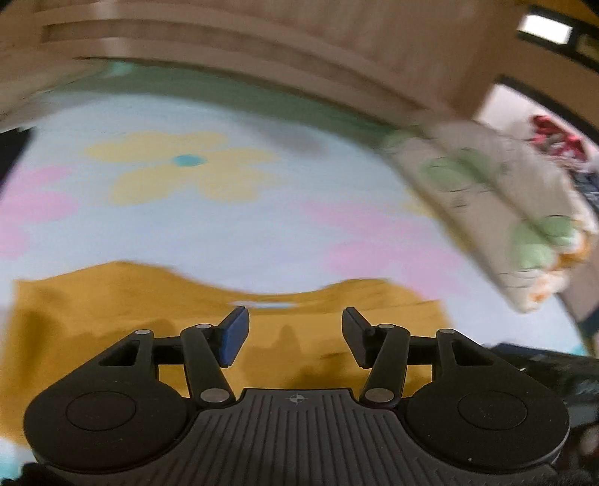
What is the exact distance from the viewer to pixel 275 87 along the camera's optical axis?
83.0 centimetres

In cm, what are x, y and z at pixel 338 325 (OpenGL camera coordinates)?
(3.9, -6.8, -26.0)

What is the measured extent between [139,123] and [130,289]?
0.382 metres

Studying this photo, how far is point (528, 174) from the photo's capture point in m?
0.404

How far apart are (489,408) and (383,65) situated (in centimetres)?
113.3

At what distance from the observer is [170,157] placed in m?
0.380

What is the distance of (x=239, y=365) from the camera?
0.199 metres

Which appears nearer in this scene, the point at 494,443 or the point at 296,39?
the point at 494,443

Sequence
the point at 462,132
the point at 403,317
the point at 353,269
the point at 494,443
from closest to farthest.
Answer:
the point at 494,443 → the point at 403,317 → the point at 353,269 → the point at 462,132

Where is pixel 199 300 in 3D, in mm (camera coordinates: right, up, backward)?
(-85, -40, -231)

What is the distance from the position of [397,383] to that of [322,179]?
1.499 ft

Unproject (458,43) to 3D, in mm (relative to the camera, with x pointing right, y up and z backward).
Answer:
(682, 896, -781)

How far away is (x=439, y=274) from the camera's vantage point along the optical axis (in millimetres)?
406

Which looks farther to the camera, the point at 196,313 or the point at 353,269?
the point at 353,269

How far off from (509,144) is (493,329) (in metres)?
0.413

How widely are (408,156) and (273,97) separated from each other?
453mm

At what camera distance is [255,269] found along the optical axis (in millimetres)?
285

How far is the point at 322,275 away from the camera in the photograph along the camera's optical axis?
0.313 meters

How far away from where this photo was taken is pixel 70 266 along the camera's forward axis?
0.198 m

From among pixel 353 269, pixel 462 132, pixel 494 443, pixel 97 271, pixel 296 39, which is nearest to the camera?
pixel 494 443

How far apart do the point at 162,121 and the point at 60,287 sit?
406 mm

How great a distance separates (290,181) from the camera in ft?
1.454

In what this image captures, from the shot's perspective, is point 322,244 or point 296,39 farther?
point 296,39
